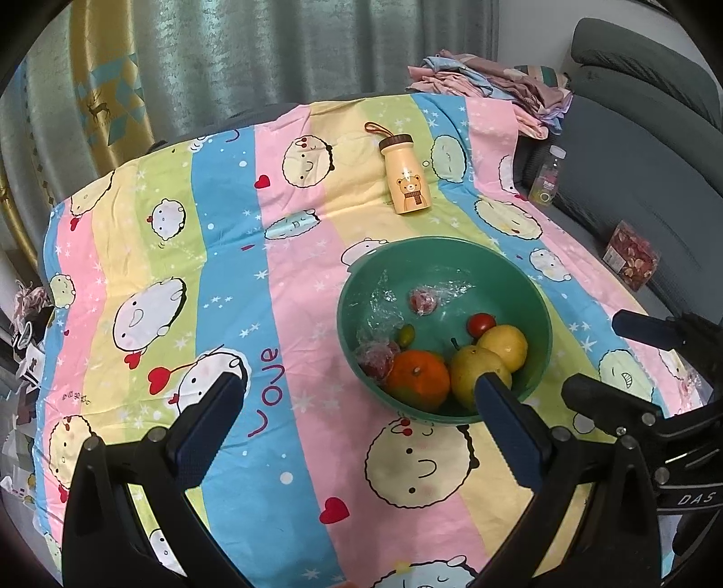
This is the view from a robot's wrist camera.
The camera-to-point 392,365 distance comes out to 23.7 centimeters.
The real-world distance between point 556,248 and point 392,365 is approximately 42.2 centimeters.
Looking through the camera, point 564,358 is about 27.5 centimeters away.
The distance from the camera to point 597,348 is 27.8 centimeters.
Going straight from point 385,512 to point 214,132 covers 62.6 centimeters.
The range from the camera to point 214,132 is 40.8 centimeters.
